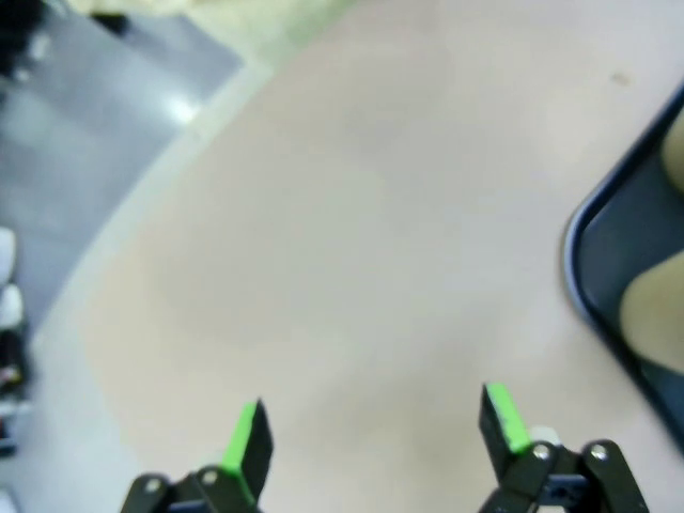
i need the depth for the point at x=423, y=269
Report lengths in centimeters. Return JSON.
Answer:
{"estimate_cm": 28.2}
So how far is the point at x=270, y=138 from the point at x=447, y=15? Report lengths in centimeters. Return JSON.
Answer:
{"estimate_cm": 20.0}
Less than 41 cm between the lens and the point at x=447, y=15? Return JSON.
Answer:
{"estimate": true}
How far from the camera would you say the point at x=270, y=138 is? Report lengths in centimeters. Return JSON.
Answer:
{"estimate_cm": 34.0}
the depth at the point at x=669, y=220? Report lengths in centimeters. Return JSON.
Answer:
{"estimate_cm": 21.8}
